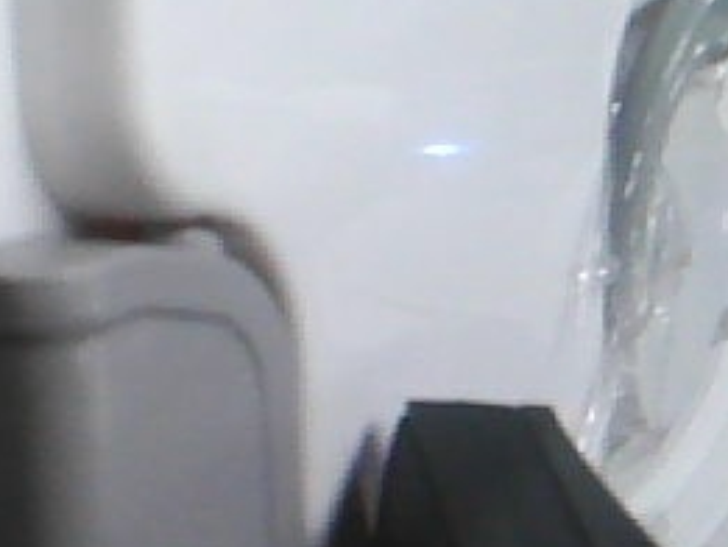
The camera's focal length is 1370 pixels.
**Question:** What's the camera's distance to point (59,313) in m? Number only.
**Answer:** 0.083

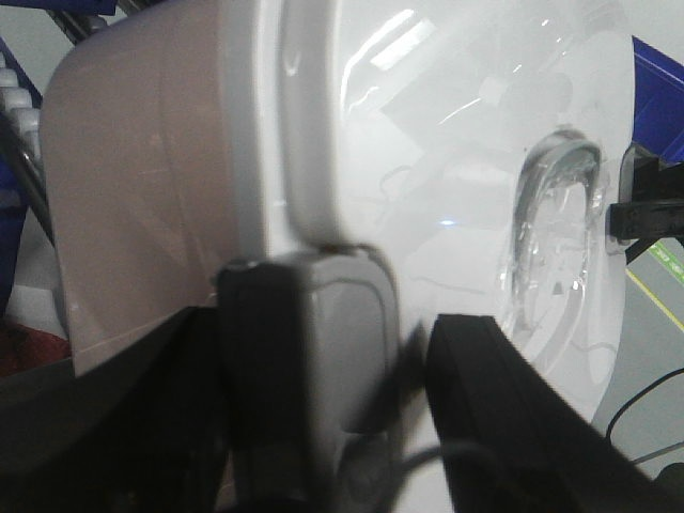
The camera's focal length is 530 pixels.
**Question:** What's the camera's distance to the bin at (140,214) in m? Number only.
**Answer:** 0.113

